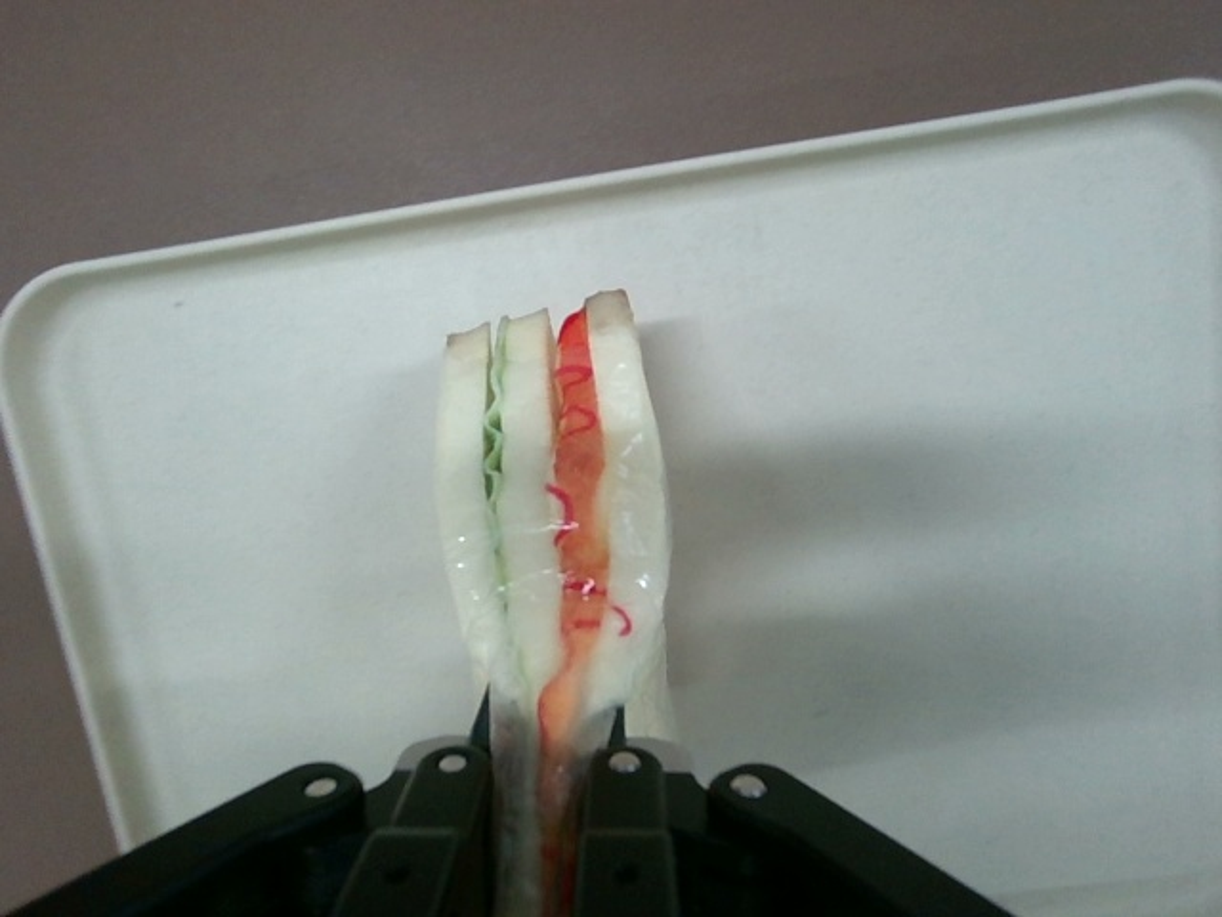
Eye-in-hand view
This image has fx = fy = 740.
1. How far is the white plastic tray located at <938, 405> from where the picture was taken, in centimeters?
22.5 cm
